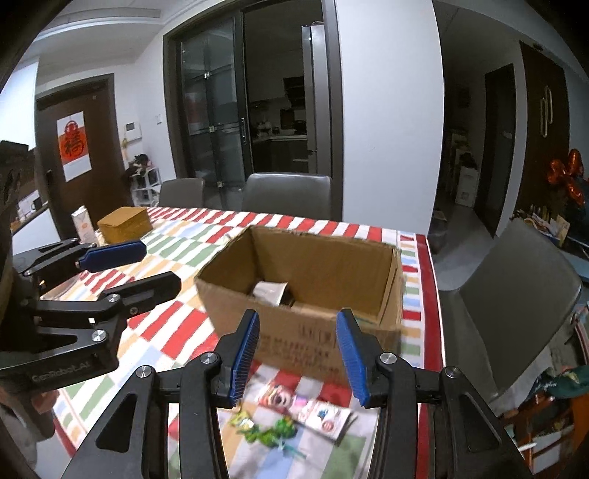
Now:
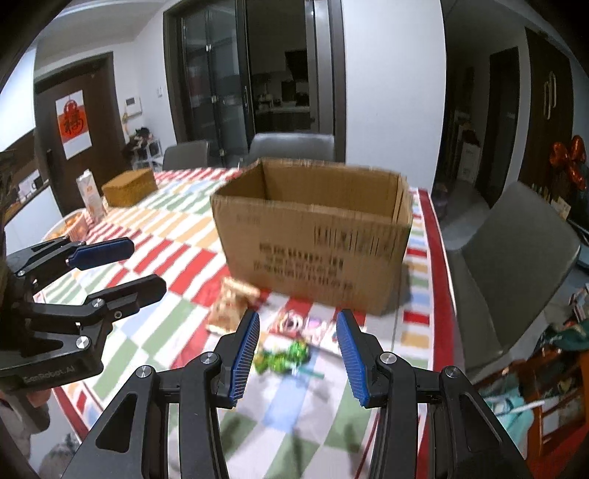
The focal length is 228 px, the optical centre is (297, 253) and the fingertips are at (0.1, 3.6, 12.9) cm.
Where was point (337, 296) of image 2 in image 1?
[325, 375]
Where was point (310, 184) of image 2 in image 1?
[301, 252]
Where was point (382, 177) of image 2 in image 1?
[375, 249]
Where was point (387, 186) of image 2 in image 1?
[381, 259]
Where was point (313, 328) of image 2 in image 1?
[299, 406]
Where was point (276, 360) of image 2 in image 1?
[264, 436]
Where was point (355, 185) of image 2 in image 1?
[348, 256]
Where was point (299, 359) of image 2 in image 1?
[286, 434]
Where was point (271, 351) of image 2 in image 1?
[259, 424]
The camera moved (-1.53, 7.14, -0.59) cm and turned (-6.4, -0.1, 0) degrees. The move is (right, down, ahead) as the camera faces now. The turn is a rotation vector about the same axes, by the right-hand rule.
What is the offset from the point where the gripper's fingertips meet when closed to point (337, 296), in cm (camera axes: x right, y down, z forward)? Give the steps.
Same point in image 1: (325, 375)
Lens distortion: too large to triangulate
Depth by eye ~ 28.2 cm
Right of the camera ~ 5.1 cm
Down from the camera ~ 5.5 cm
From the fingertips = (right, down, depth) - fingertips = (5.1, 5.5, 28.2) - (0.1, 3.6, 12.9) = (5.0, 1.9, 15.3) cm
If I closed now, would that point be between the fingertips? no
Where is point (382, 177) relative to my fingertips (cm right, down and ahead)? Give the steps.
Same point in image 1: (375, 249)
Lens distortion: too large to triangulate
Depth by eye ~ 30.2 cm
Right of the camera ~ 12.3 cm
Down from the camera ~ -11.0 cm
From the fingertips = (right, down, depth) - fingertips = (12.3, -11.0, 30.2) - (0.1, 3.6, 12.9) = (12.2, -14.6, 17.3) cm
If I closed now, would that point be between the fingertips? no
